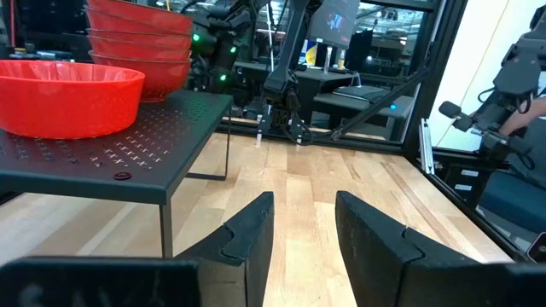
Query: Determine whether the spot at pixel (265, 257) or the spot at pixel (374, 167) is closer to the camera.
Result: The spot at pixel (265, 257)
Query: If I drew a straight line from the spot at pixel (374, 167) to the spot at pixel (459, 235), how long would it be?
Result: 260 millimetres
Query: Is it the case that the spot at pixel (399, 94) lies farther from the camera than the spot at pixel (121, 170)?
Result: Yes
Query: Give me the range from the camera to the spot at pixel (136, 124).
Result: 259 millimetres
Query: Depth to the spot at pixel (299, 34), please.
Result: 691 millimetres
